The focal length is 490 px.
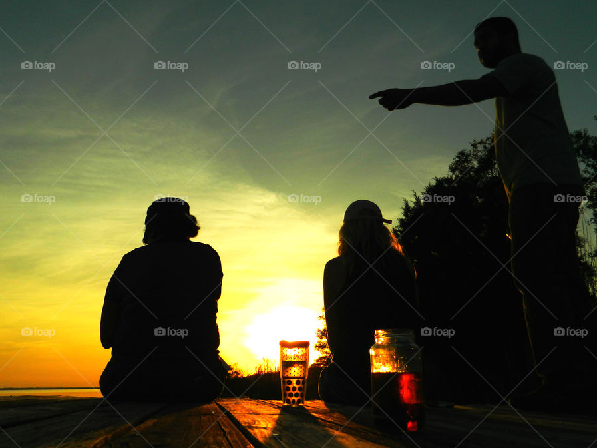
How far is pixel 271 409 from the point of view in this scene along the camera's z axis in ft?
7.66

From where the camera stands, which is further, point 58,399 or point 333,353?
point 333,353

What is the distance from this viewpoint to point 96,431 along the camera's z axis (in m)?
1.26

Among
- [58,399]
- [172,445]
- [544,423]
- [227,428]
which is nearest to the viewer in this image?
[172,445]

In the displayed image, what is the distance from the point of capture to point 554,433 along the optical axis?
4.51ft

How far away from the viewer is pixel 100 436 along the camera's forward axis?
1.14m

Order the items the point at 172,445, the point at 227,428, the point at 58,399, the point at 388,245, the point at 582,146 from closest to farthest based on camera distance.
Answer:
the point at 172,445 < the point at 227,428 < the point at 58,399 < the point at 388,245 < the point at 582,146

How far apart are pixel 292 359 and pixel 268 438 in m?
2.02

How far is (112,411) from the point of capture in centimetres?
197

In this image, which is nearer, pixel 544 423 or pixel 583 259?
pixel 544 423

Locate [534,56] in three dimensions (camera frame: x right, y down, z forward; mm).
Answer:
(1426, -1015, 2988)

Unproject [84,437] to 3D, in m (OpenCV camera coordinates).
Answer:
(-0.51, 0.51, 1.16)

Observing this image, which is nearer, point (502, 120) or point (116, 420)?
point (116, 420)

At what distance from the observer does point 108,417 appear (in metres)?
1.70

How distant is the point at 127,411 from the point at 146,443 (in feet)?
3.46

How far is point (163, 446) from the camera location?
3.45 ft

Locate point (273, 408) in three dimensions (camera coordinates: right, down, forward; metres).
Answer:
(-0.12, 0.90, 2.39)

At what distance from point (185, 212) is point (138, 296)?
0.79 metres

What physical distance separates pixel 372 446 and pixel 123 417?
977 mm

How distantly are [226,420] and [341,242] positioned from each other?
223 cm

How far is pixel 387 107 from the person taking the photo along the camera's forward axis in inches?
100

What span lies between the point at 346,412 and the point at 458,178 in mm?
27128

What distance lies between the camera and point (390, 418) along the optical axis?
4.70 feet
